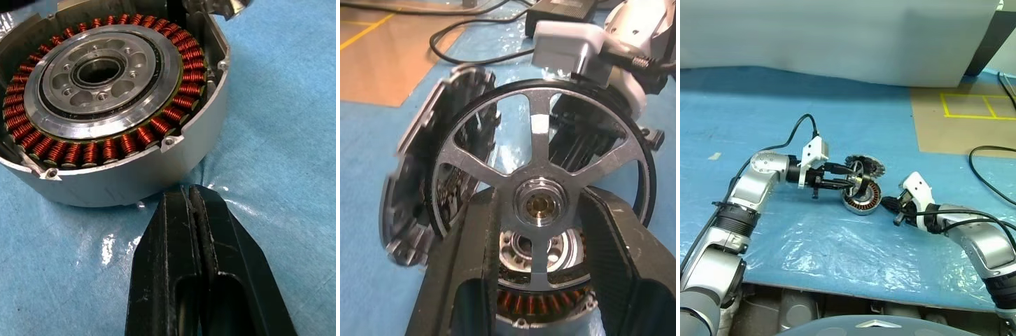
1. Estimate depth: the housing at pixel [103, 105].
It's 3.8 in away.
2. Measure the straight-line distance from pixel [258, 178] to the housing at pixel [103, 105].
2.5 in
3. Give me the direct distance from pixel [172, 98] to pixel [198, 195].
About 1.4 in, straight-line.
4. Give me the direct distance from pixel [203, 238] to pixel [115, 83].
~2.6 in
